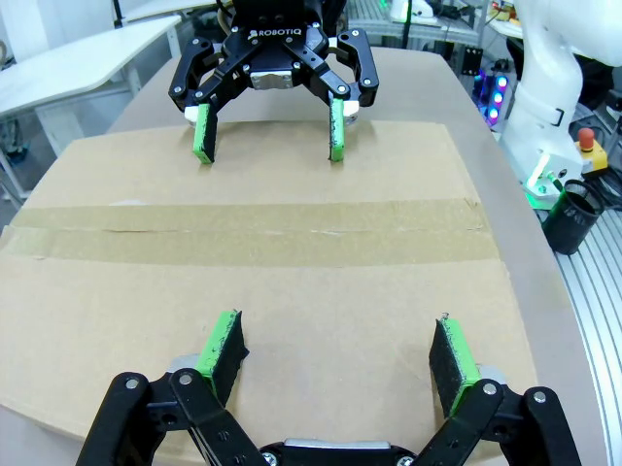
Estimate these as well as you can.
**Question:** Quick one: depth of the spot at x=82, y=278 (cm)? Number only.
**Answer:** 17.5

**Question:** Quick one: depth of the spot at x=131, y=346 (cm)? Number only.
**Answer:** 15.1

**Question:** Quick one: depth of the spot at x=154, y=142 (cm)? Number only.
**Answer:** 26.2

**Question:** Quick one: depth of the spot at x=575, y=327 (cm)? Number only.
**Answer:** 25.4

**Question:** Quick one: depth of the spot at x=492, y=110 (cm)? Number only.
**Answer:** 179.1

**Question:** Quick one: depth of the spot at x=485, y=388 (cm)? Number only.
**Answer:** 8.9

